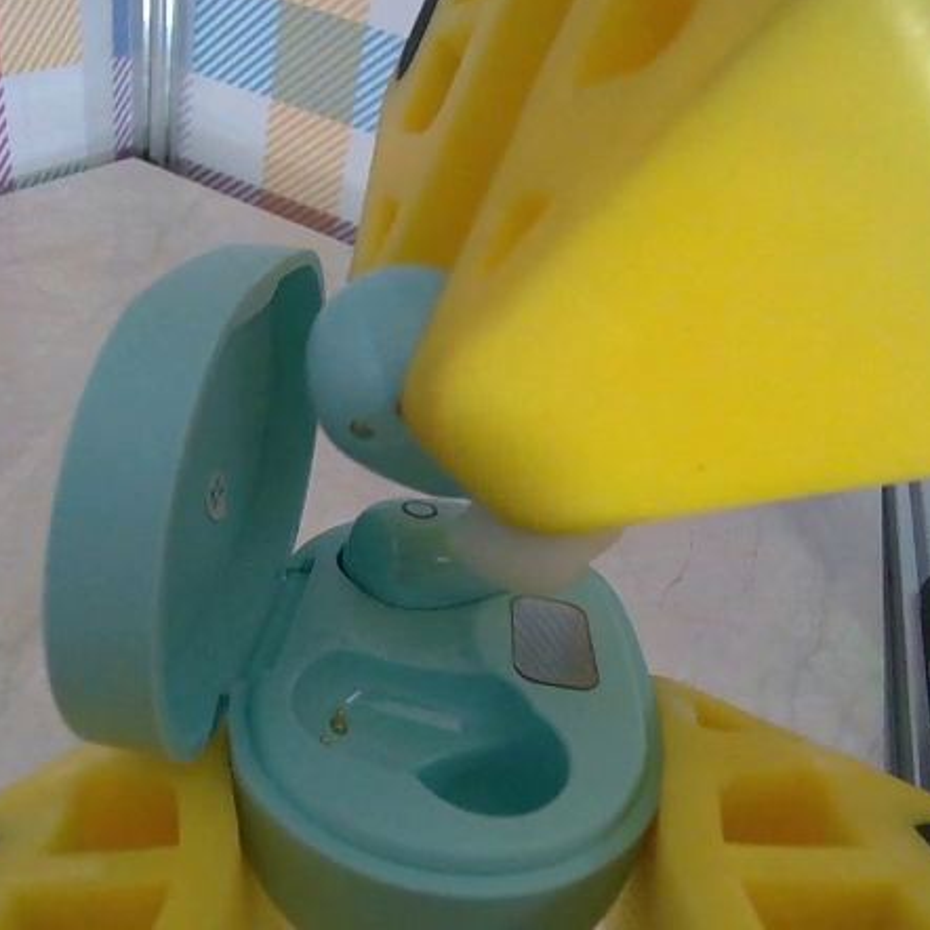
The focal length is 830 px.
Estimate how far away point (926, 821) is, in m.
0.061
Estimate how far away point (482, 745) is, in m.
0.073
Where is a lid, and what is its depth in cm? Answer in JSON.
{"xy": [125, 588], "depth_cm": 5.1}
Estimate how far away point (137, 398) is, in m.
0.053
